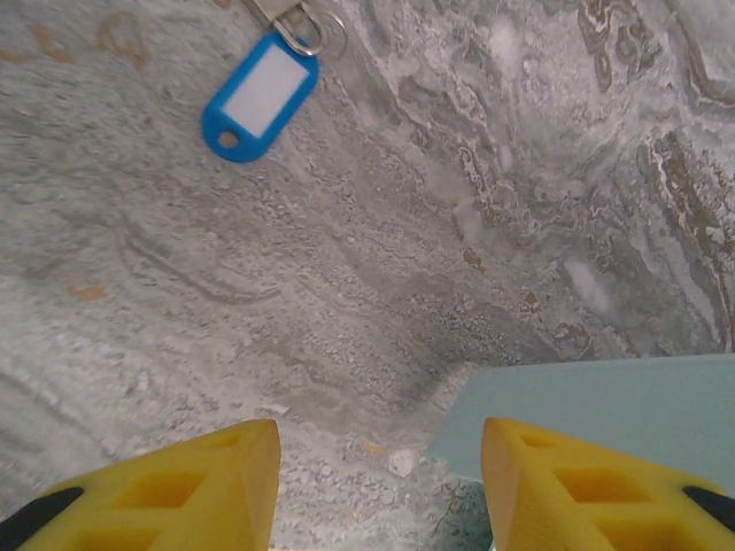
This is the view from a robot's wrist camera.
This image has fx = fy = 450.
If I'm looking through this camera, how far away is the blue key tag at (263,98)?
about 14.6 cm
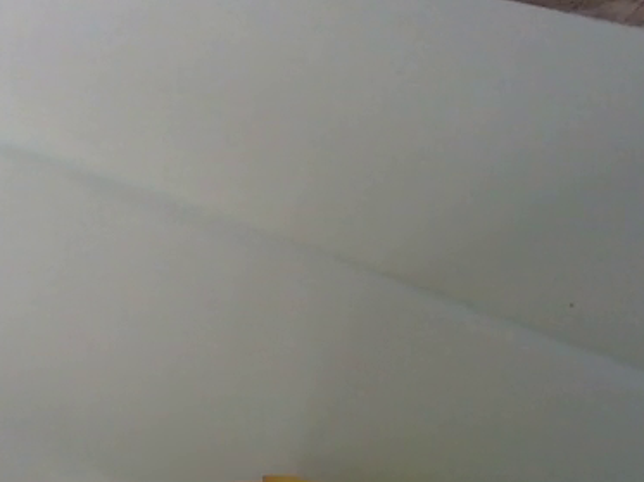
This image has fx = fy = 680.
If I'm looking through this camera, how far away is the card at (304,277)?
about 10.4 cm
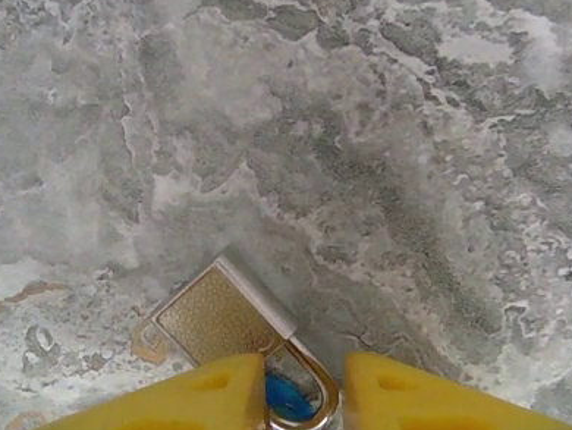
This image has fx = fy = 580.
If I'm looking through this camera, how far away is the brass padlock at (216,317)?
about 9.9 cm
